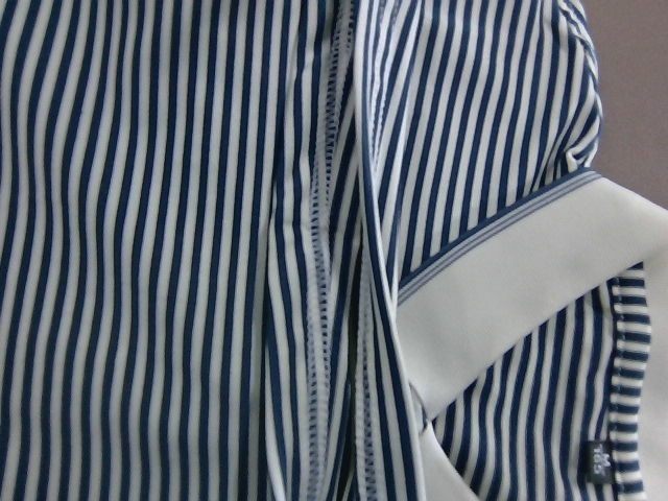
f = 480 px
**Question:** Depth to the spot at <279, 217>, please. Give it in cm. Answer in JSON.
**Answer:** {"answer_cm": 16.0}

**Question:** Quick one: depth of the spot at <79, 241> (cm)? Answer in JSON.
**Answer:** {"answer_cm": 15.4}

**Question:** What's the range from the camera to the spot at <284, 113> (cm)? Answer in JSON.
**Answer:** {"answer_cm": 16.6}

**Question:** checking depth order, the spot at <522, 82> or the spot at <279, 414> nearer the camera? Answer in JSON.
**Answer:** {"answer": "spot at <279, 414>"}

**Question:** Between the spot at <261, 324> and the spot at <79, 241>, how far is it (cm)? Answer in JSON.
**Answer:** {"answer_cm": 6.3}

